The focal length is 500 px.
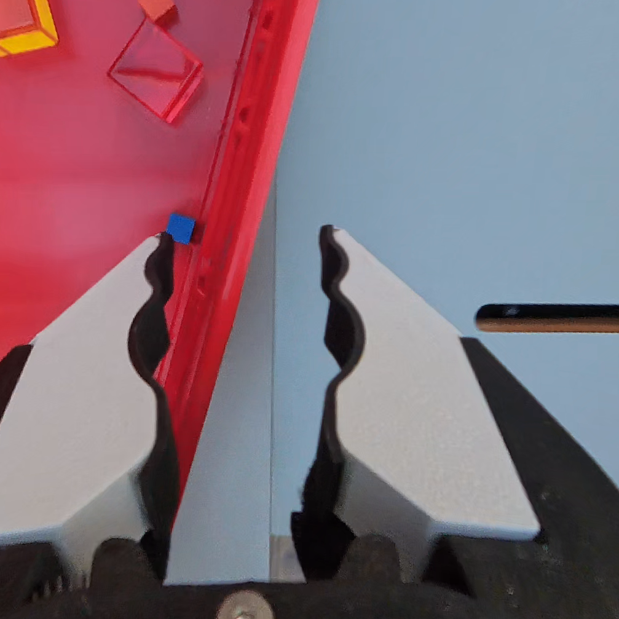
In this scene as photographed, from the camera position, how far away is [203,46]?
0.182 meters

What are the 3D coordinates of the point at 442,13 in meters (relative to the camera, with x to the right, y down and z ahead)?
(0.076, -0.176, 0.292)

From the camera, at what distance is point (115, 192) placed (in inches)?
7.60

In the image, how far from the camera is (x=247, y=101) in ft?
0.436

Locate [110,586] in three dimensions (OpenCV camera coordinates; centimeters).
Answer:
(-2.3, 3.1, 5.6)

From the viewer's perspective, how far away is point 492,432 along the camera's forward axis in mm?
80

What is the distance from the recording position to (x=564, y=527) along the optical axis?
0.226 ft

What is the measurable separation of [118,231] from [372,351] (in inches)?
5.73

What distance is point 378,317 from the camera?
101 millimetres

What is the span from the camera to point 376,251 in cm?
32.9

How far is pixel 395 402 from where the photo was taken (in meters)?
0.084

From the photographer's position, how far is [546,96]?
12.47 inches

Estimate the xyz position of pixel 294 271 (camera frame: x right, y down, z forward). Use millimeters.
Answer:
(-12, -25, 299)
